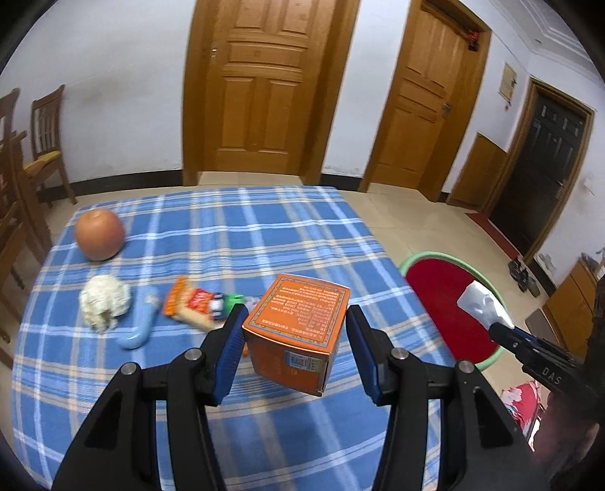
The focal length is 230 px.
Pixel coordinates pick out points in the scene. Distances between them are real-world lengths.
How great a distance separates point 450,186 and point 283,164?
171.5 centimetres

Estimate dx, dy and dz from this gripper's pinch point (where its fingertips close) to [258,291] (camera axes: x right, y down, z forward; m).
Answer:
(-0.045, 0.011, 0.120)

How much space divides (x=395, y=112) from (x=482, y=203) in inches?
68.23

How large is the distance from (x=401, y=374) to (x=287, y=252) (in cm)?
24.7

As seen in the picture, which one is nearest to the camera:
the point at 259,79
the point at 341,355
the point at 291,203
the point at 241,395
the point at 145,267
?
the point at 241,395

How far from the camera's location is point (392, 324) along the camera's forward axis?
0.243 metres

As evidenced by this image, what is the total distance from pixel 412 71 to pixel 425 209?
1.246 m

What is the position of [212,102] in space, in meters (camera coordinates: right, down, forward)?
(-0.603, -1.016, 1.290)

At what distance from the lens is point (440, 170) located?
1.880 meters

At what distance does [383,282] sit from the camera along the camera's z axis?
290mm

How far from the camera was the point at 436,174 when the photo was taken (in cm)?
193.7

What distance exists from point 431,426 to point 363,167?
5.766 ft

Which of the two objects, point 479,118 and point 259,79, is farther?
point 479,118

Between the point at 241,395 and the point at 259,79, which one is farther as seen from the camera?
the point at 259,79

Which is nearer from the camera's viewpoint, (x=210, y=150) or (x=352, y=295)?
(x=352, y=295)

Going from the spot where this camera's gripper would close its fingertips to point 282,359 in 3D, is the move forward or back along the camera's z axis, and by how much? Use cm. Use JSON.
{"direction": "back", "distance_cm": 3.0}

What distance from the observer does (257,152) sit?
1624mm

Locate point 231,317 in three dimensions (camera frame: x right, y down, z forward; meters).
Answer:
(-0.031, 0.032, 0.102)

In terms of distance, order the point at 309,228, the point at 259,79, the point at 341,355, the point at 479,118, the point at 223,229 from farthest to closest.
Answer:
the point at 479,118 → the point at 259,79 → the point at 309,228 → the point at 223,229 → the point at 341,355

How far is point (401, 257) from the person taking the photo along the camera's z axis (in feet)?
4.173

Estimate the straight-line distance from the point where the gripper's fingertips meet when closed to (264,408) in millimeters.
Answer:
105

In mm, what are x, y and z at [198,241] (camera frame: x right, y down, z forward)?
(-135, -12, 290)

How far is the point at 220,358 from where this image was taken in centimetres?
7.6

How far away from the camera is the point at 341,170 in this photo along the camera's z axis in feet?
5.413

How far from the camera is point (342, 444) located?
0.462 ft

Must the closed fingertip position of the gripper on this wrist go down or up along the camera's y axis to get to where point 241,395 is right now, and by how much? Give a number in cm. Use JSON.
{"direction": "down", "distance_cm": 8.8}

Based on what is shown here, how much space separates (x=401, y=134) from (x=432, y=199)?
0.750 m
